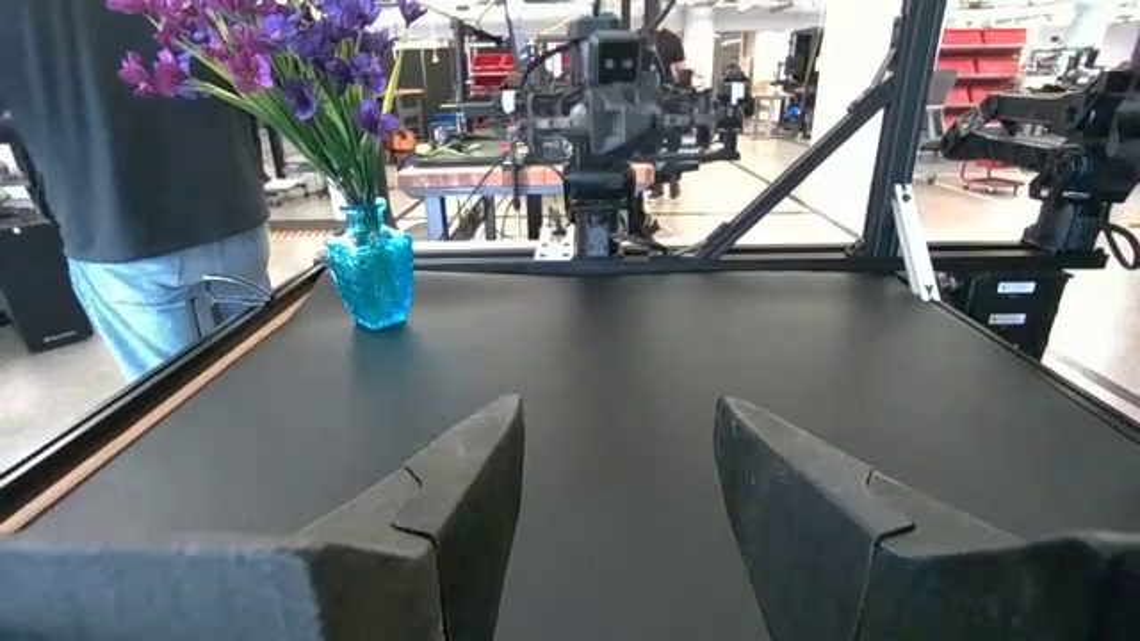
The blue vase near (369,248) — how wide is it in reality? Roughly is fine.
82 millimetres
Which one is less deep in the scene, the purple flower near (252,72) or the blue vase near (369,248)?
the purple flower
